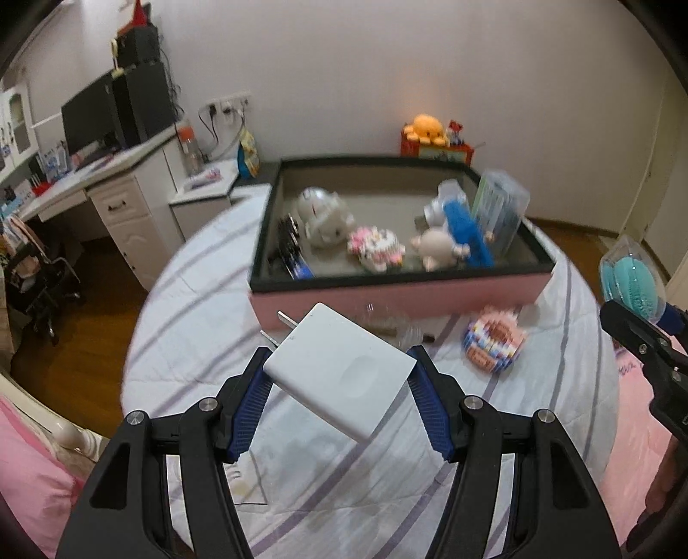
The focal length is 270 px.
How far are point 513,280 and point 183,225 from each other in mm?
1249

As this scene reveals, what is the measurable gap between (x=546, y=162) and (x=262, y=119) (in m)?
1.734

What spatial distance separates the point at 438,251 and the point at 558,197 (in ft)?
6.596

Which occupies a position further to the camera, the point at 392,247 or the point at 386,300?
the point at 392,247

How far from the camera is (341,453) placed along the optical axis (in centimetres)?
14.7

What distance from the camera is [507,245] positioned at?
0.255m

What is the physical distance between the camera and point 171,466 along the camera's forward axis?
12.8 centimetres

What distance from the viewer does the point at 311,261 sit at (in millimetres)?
267

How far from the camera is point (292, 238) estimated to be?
0.818 ft

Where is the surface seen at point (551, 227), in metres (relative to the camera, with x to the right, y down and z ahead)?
(1.712, -0.446, 1.578)

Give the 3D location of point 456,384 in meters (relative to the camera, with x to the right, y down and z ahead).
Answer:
(0.043, 0.036, 0.084)

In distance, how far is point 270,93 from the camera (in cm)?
97.6

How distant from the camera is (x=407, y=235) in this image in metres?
0.296

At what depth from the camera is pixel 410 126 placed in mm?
1037

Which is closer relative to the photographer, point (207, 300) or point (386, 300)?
point (386, 300)

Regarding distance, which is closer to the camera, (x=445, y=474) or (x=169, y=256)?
(x=445, y=474)

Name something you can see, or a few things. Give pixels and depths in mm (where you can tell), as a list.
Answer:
- block-built toy (492,340): 185 mm
- white plug adapter (340,372): 93 mm
- white desk (112,194)

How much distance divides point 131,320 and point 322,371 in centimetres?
142.3
